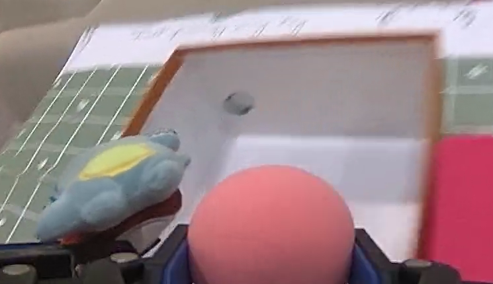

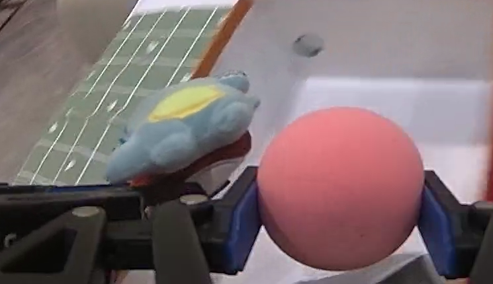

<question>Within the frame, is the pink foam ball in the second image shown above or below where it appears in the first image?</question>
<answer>above</answer>
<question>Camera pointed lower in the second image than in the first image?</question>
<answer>yes</answer>
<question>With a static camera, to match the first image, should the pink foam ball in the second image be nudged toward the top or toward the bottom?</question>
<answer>toward the bottom</answer>
